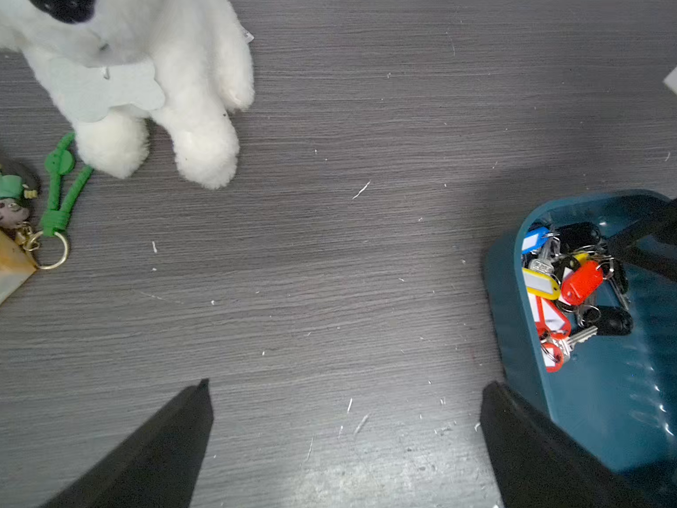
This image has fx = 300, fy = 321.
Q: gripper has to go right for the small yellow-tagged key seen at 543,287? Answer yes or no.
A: Yes
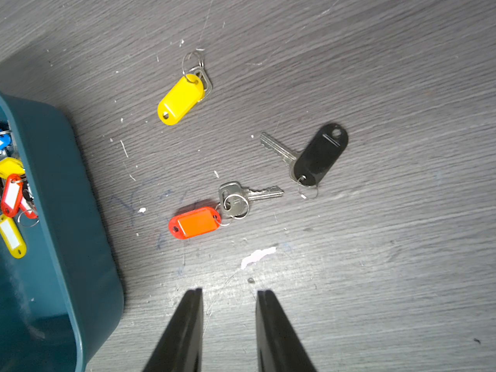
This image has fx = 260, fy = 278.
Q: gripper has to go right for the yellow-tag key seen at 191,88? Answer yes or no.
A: No
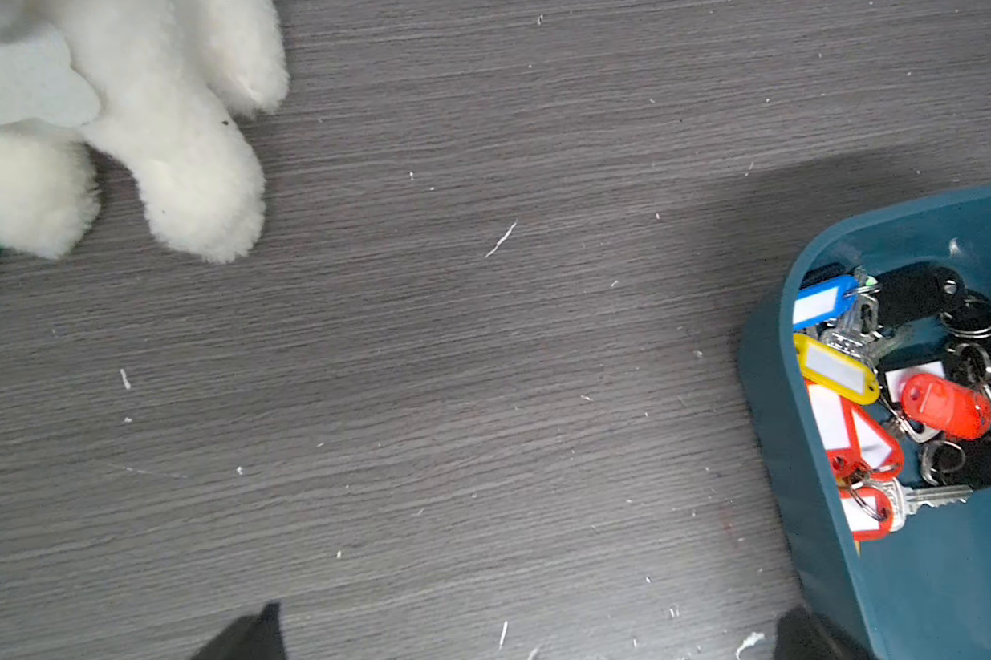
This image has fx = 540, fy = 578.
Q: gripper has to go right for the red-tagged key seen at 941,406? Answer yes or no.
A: Yes
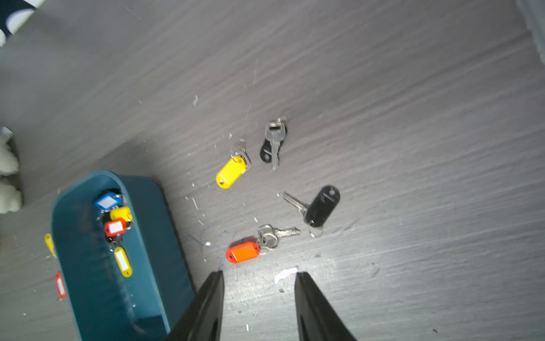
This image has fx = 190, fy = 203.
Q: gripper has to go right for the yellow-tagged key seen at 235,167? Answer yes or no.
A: No
